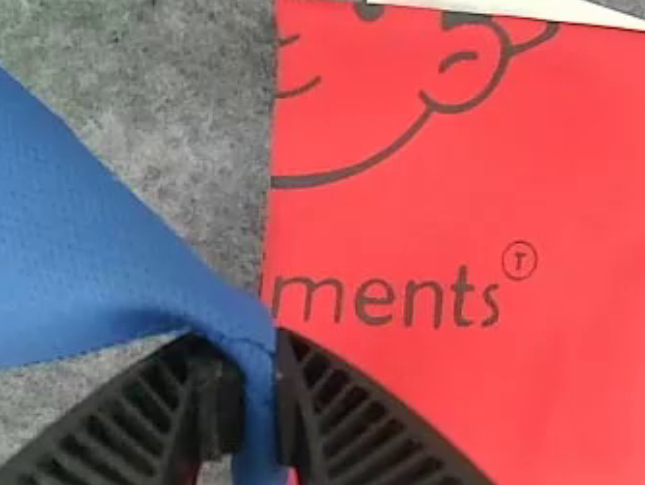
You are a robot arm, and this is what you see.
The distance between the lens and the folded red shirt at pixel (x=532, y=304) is 0.251 metres.
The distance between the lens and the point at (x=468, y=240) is 0.246 metres.
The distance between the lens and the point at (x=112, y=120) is 0.251 metres.
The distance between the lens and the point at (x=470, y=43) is 0.236 metres.
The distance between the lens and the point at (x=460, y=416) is 0.247 metres.
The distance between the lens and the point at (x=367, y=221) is 0.238 metres.
